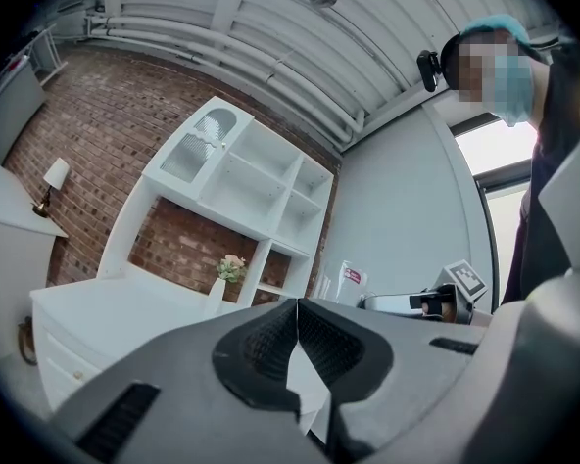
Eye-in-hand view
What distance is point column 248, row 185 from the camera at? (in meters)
0.964 meters.
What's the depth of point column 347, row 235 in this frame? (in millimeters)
1182 millimeters.
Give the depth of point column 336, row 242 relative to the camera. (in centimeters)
125.6 centimeters.
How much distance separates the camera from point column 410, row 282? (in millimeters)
657 millimeters.
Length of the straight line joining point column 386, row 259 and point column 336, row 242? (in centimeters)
48.1 centimeters.
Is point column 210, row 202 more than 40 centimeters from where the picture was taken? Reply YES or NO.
YES.
